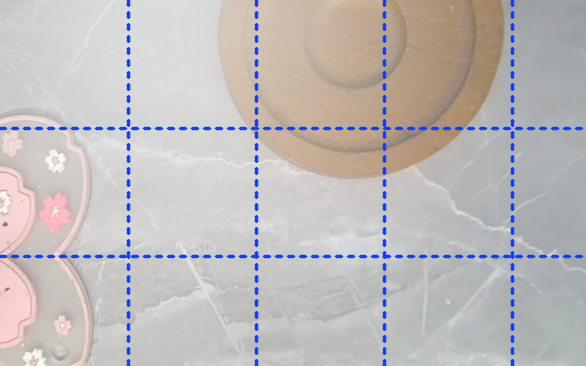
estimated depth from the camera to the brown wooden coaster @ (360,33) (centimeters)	22.0
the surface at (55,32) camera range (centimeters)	22.0
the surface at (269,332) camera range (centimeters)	21.6
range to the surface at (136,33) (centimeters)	22.1
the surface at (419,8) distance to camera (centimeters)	21.7
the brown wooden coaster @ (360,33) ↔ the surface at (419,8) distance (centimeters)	2.4
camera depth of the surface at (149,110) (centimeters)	21.9
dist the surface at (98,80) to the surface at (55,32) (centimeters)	3.1
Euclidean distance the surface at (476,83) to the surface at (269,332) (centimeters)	12.3
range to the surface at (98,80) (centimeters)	21.9
